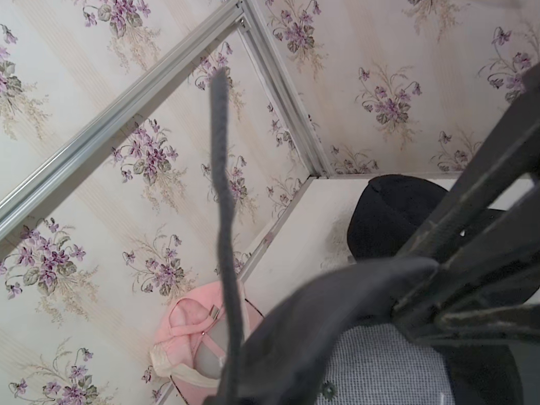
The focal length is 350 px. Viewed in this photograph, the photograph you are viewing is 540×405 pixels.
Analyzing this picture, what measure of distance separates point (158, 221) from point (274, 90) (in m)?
0.380

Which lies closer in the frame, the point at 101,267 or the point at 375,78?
the point at 101,267

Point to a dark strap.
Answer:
(220, 168)

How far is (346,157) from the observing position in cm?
85.2

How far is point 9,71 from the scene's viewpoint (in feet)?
1.469

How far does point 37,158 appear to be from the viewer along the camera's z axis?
0.475 meters

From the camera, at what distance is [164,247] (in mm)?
633

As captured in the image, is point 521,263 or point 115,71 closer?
point 521,263

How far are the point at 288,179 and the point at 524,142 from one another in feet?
2.432

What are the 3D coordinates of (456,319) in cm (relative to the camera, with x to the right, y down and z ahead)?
(5.9, 3.5, 11.7)

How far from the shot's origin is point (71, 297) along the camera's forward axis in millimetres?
515

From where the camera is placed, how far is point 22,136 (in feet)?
1.508

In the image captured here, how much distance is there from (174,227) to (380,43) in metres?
0.479

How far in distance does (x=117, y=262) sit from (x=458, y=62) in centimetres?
63.8

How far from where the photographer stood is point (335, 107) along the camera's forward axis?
774 mm

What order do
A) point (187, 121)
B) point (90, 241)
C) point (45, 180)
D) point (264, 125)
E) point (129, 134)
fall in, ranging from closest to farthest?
point (45, 180) < point (90, 241) < point (129, 134) < point (187, 121) < point (264, 125)

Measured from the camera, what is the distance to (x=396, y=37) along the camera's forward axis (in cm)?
61.7

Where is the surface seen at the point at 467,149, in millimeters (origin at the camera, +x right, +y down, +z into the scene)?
(358, -90, 684)
